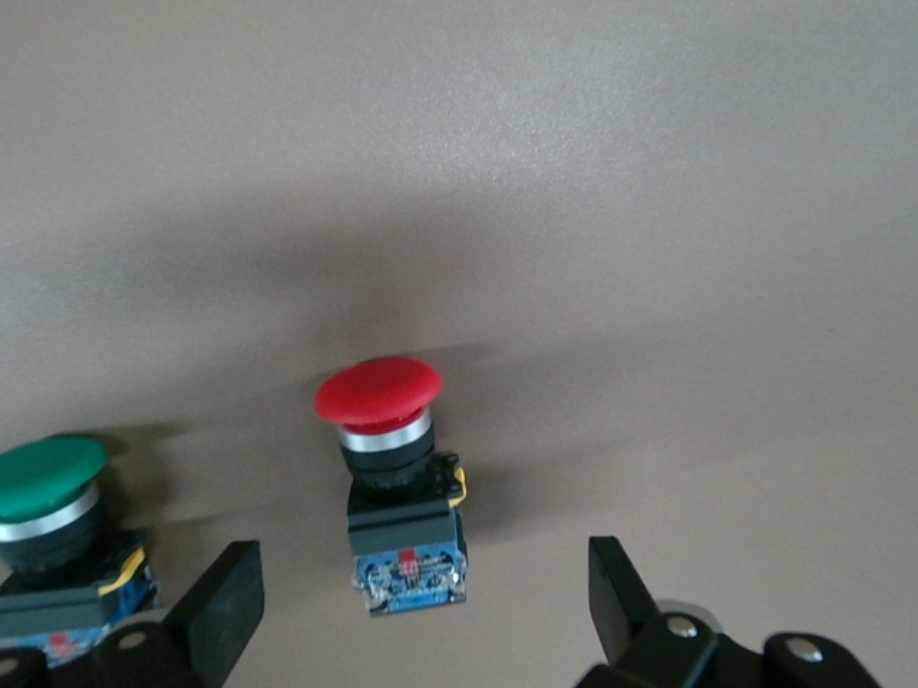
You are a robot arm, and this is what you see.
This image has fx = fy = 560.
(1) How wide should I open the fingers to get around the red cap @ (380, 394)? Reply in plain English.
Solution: The red cap @ (380, 394) is approximately 3.9 cm in width.
